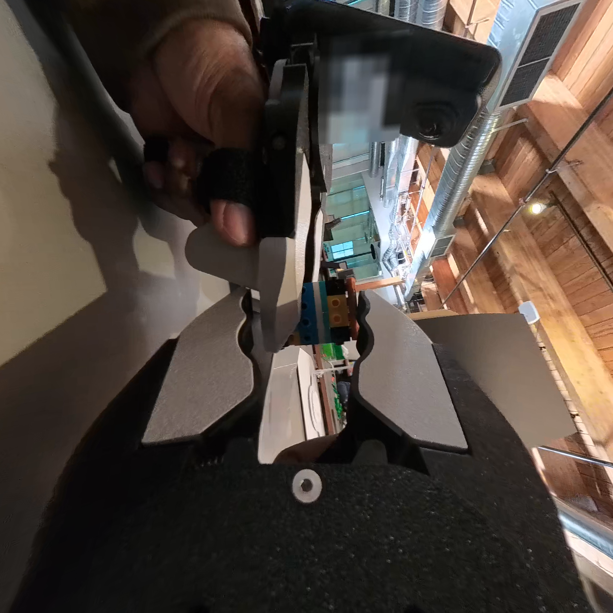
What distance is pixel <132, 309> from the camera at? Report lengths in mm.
Maybe 139 mm.
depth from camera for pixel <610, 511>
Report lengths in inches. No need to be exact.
It's roughly 117 in from the lens.
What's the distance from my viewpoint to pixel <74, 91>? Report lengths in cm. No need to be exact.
Looks like 13 cm.
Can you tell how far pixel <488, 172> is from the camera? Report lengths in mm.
I'd say 3767 mm.
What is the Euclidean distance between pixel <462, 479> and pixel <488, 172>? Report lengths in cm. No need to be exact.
About 497 cm, straight-line.
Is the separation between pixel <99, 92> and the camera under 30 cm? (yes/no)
Yes
